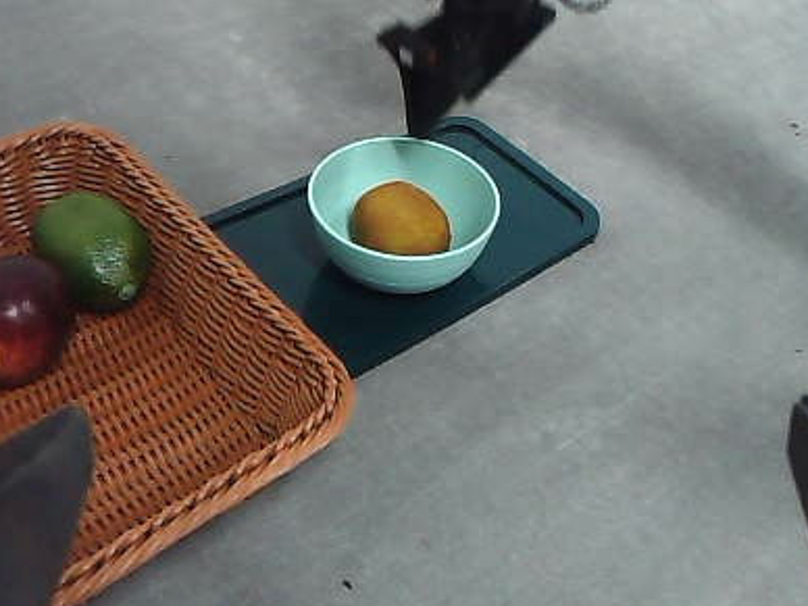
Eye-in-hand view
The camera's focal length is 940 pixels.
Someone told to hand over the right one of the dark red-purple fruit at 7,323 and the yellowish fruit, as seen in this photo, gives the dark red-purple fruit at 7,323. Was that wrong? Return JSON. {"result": "yes"}
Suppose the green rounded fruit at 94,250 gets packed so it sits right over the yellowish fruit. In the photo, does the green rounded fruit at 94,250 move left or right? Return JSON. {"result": "right"}
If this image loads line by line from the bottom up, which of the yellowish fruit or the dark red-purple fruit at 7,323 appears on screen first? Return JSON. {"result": "the dark red-purple fruit"}
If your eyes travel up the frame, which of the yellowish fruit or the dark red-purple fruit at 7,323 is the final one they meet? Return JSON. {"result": "the yellowish fruit"}
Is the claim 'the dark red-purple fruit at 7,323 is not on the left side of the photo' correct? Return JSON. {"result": "no"}
